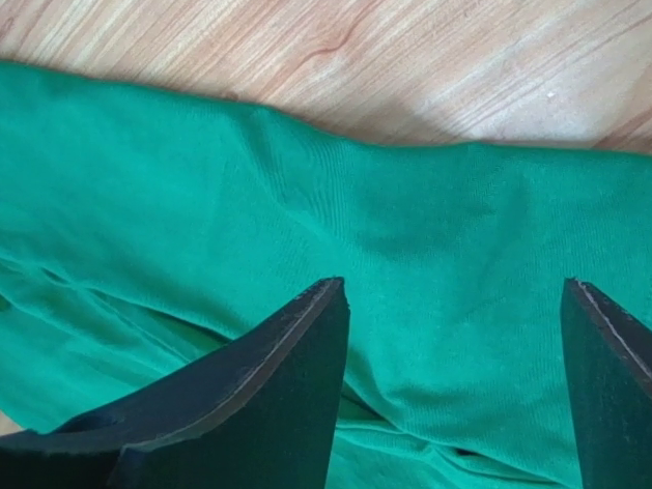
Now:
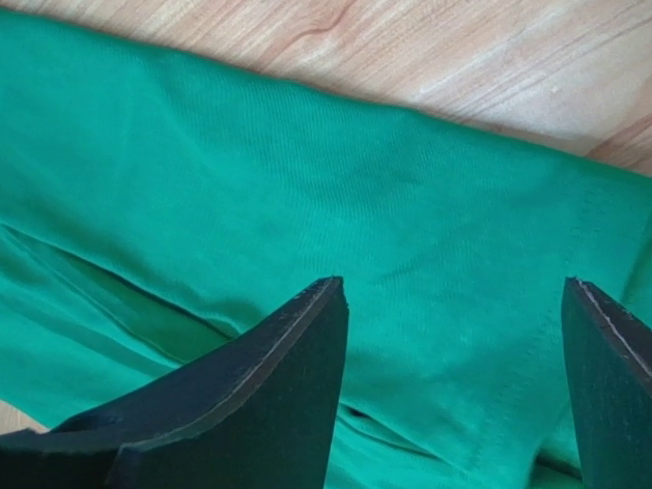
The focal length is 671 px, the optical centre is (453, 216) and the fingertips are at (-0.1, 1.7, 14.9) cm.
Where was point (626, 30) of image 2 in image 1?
[615, 35]
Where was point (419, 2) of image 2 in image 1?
[420, 19]
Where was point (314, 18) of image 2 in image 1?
[322, 39]
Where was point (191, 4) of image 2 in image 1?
[206, 32]
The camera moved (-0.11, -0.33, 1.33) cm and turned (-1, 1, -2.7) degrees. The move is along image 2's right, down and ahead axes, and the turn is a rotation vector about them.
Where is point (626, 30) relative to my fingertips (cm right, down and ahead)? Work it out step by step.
Same point in image 1: (615, 35)
Lens distortion: small
Corrected for the turn = (615, 35) rotated by (1, -1, 2.7) degrees = (612, 31)
Disparity in x = 612 - 626 = -14 px
Pixels from centre = 612 - 453 = 159 px
Depth = (focal length · move right - pixels from centre · move ahead) / disparity = (671 · (-0.11) - 159 · 1.33) / (-14) = (-73.81 - 211.47) / (-14) = -285.28 / (-14) = 20.4 cm
Right of the camera = (x - centre x) · depth / focal length = (626 - 453) · 20.4 / 671 = 5.3 cm
Down from the camera = (y - centre y) · depth / focal length = (30 - 216) · 20.4 / 671 = -5.7 cm
From the fingertips = (right, down, depth) - fingertips = (5.3, -5.7, 20.4) - (-0.1, 1.7, 14.9) = (5.4, -7.4, 5.5) cm
If I closed now, would that point be between the fingertips? no
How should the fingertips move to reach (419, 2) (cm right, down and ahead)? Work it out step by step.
Same point in image 1: (420, 19)
Lens distortion: small
Corrected for the turn = (420, 19) rotated by (1, -1, 2.7) degrees = (418, 4)
Disparity in y = 4 - 2 = 2 px, too small to triangulate
Depth by eye ≈ 22.1 cm
Right of the camera = (x - centre x) · depth / focal length = (419 - 453) · 22.1 / 671 = -1.1 cm
Down from the camera = (y - centre y) · depth / focal length = (2 - 216) · 22.1 / 671 = -7.0 cm
From the fingertips = (right, down, depth) - fingertips = (-1.1, -7.0, 22.1) - (-0.1, 1.7, 14.9) = (-1.0, -8.7, 7.2) cm
If I closed now, would that point be between the fingertips? no
